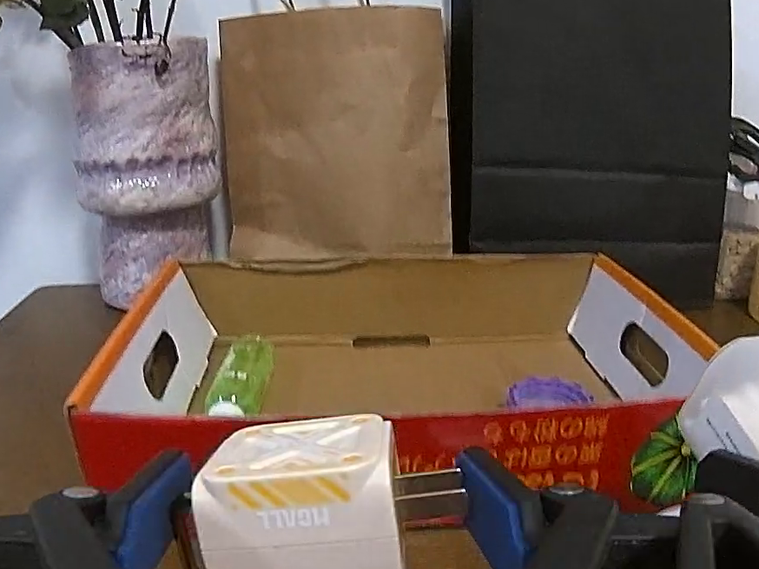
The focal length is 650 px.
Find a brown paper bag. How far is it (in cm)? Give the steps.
Pixel: (336, 130)
Endpoints: (220, 93), (444, 84)
Apparent span = sqrt((444 - 220)**2 + (93 - 84)**2) = 224 px
Real span ~ 20.5 cm
Depth = focal length * real span / apparent span = 650 * 20.5 / 224 = 59.5 cm
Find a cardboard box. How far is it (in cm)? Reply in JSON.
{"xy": [423, 342], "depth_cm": 49.5}
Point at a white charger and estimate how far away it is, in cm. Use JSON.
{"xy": [293, 503], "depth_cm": 12.2}
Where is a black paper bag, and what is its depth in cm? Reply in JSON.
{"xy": [597, 91], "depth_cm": 50.0}
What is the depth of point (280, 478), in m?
0.12
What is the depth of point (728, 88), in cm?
48.5
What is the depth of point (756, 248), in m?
0.54
